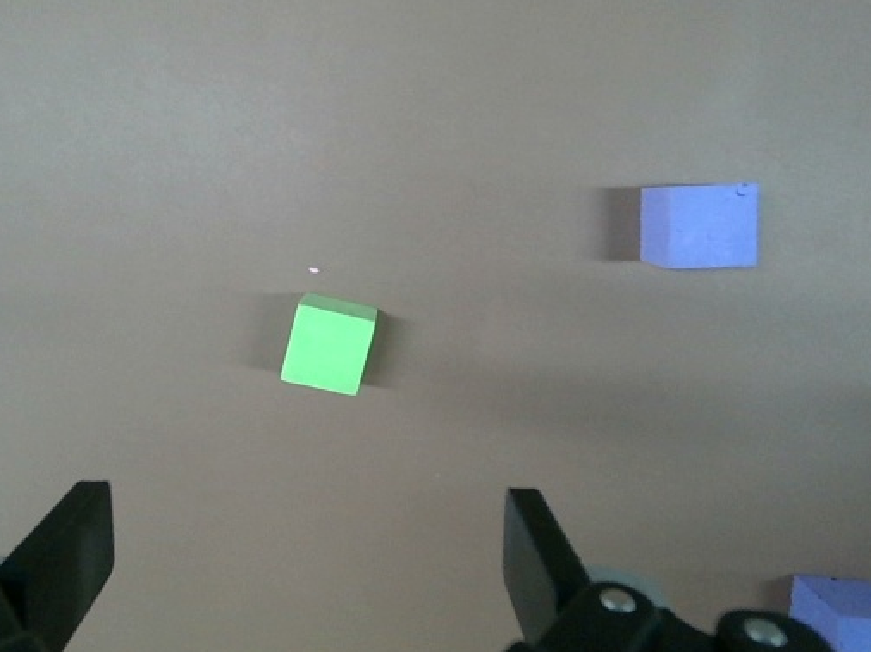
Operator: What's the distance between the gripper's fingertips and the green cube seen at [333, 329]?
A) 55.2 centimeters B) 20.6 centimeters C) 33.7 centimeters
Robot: C
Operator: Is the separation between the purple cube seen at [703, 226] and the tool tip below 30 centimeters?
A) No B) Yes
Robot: A
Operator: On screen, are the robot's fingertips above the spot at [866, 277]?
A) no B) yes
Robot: A
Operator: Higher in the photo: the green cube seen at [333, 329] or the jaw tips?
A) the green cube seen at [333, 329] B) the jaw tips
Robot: A
